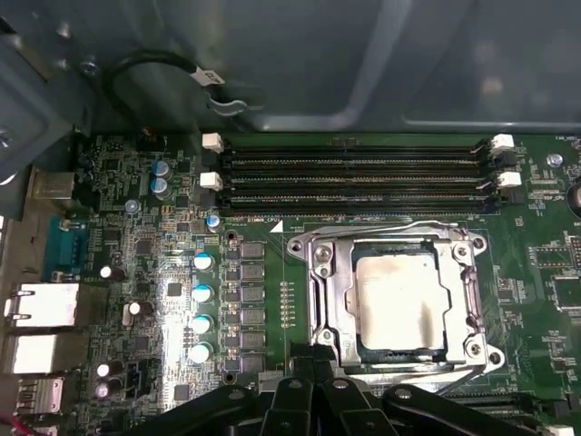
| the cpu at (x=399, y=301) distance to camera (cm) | 17.0 |
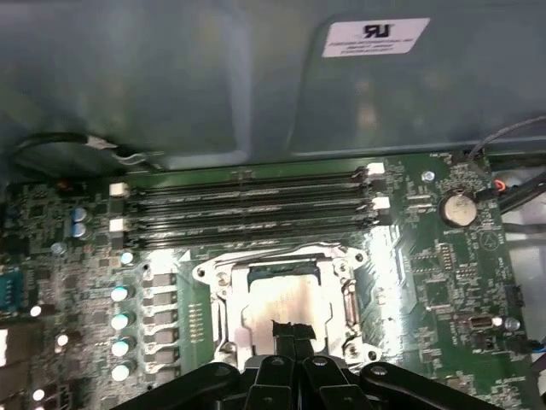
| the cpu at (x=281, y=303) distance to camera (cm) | 19.1 |
